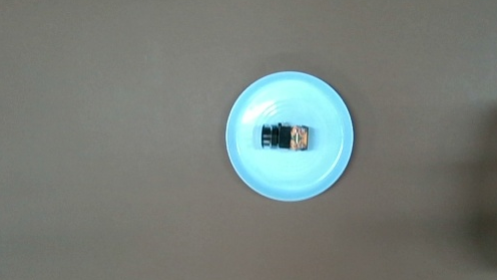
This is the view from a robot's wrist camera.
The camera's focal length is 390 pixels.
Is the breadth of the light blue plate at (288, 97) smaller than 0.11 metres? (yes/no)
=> No.
